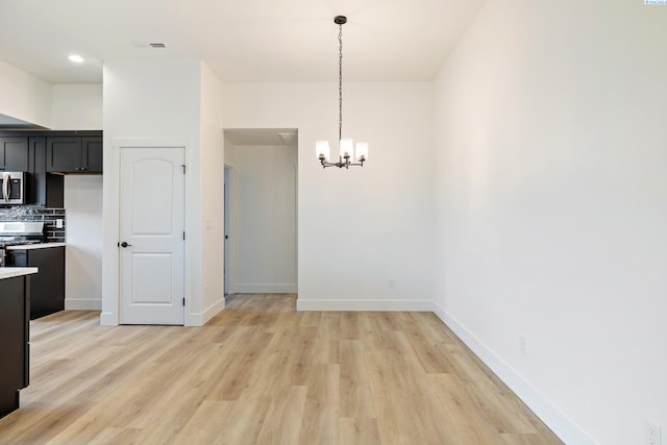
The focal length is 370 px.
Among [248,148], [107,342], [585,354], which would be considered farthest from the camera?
[248,148]

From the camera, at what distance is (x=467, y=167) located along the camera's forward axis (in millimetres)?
3812

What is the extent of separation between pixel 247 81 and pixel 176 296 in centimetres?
304

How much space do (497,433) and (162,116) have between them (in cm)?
458

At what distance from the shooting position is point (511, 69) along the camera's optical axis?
9.27 ft

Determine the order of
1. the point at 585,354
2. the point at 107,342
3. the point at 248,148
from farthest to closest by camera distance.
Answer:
the point at 248,148, the point at 107,342, the point at 585,354

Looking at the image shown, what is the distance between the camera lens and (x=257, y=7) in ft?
11.0

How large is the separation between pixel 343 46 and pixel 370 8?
0.78 m

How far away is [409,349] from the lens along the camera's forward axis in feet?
11.8

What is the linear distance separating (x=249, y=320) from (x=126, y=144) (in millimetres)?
2631

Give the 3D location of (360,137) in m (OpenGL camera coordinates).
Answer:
(0.37, 1.20, -5.18)

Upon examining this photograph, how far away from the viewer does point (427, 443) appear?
6.77 ft

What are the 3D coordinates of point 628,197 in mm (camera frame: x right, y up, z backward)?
(1316, 111, -1642)

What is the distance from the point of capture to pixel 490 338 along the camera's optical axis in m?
3.18

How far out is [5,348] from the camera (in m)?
2.34

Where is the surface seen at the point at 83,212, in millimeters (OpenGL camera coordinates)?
(-3501, 146, -5168)

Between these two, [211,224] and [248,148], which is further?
[248,148]

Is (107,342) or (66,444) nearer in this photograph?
(66,444)

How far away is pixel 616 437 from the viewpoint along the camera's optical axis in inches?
67.7

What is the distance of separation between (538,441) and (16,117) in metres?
6.31

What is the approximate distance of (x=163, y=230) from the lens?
4.47 meters

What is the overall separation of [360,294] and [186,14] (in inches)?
152
